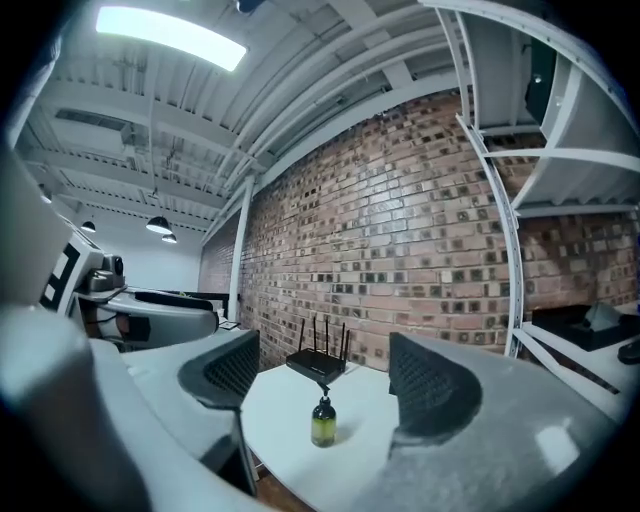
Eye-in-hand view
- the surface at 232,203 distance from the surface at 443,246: 299 centimetres
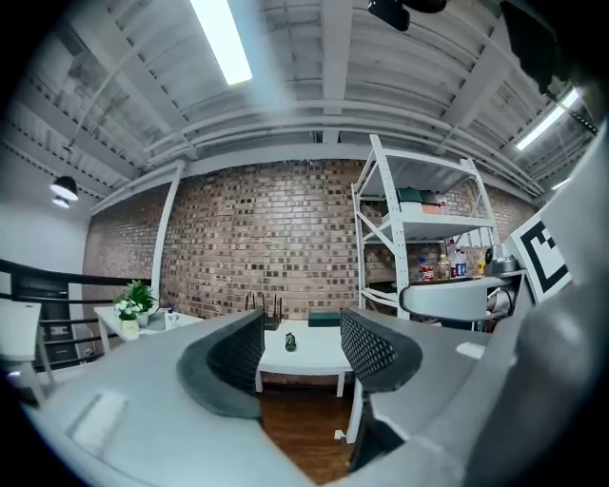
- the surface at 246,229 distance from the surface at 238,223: 12 centimetres
